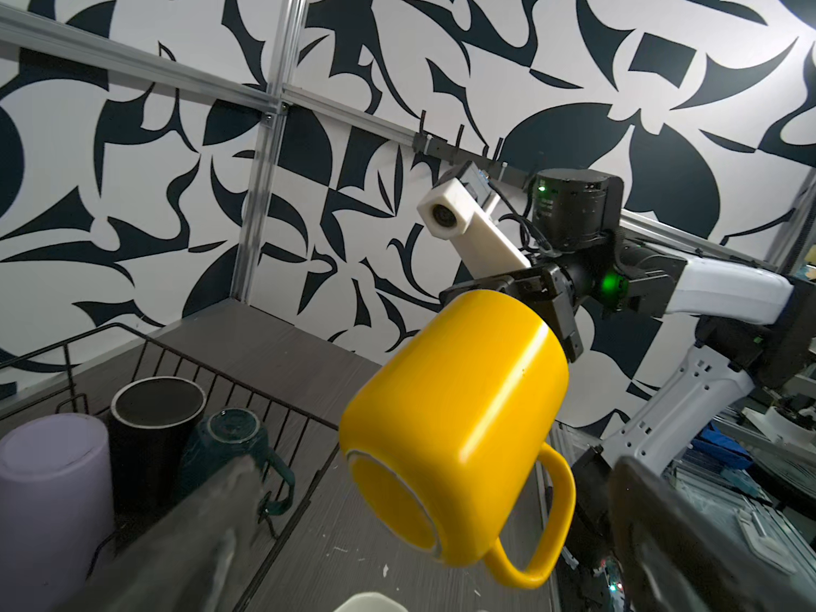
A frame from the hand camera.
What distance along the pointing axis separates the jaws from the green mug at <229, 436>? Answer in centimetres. 18.1 cm
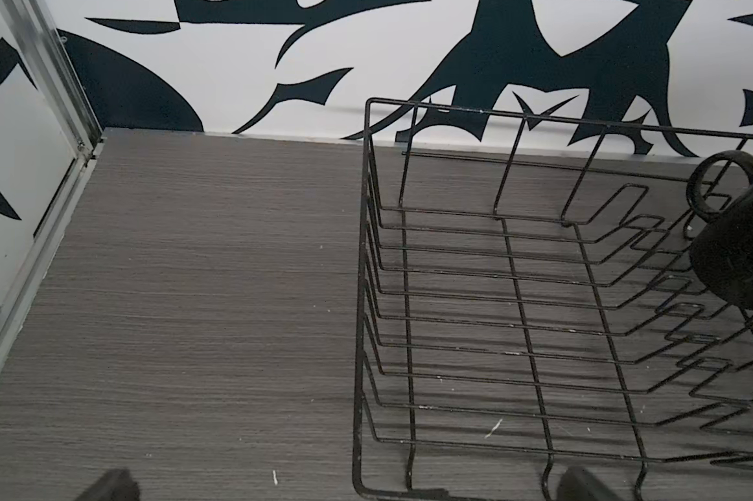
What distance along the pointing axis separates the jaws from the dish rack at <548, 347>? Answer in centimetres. 26.6 cm
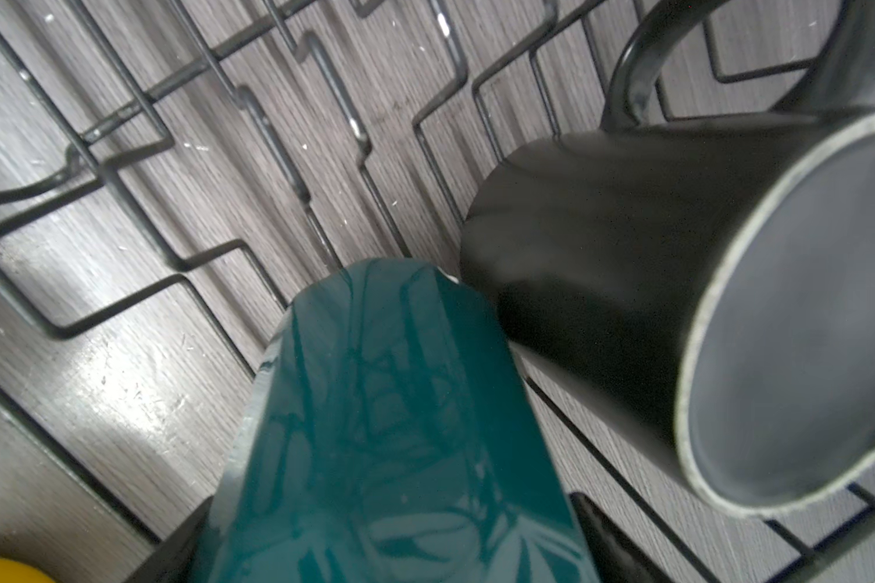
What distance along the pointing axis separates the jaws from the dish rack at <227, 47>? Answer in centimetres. 9.8 cm
